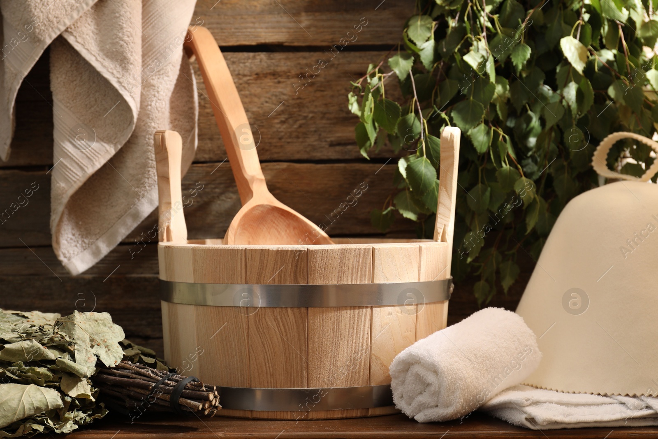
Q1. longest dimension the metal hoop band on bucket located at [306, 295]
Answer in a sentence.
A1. The true length of the metal hoop band on bucket located at [306, 295], not its pixel size, is 250 mm.

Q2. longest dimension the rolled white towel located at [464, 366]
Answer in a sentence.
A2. The true length of the rolled white towel located at [464, 366], not its pixel size, is 135 mm.

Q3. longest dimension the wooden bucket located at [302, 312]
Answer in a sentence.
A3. The true length of the wooden bucket located at [302, 312], not its pixel size, is 253 mm.

